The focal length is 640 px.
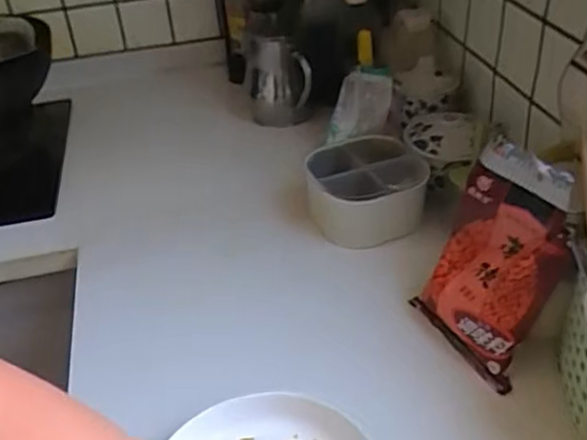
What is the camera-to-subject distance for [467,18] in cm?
87.9

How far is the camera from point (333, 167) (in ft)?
2.85

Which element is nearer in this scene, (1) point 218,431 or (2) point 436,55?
(1) point 218,431

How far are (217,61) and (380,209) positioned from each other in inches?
21.87

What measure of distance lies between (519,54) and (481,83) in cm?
5.9

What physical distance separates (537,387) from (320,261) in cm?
29.2

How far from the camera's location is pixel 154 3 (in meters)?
1.08

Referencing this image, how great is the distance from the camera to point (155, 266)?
2.913 ft

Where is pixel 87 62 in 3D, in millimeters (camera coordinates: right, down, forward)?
(-372, -284, 1163)

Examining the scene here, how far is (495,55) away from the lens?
2.755ft

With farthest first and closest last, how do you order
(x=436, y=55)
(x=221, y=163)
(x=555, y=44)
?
(x=221, y=163) > (x=436, y=55) > (x=555, y=44)

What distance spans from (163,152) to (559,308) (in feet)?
2.76

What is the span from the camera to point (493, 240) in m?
0.65

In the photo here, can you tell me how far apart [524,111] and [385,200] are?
7.64 inches

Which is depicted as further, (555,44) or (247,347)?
(247,347)

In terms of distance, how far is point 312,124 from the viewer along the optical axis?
1.07 meters

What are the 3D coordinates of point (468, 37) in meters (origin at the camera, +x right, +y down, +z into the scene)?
(0.238, -0.248, 0.876)

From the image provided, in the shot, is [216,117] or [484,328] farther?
[216,117]

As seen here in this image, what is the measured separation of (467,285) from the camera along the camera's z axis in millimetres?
656

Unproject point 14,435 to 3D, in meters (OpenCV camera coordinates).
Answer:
(-0.119, 0.092, 0.276)

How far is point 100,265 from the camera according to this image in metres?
0.86

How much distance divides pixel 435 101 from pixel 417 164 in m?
0.12

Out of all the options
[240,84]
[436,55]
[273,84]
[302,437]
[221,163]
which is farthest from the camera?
[221,163]
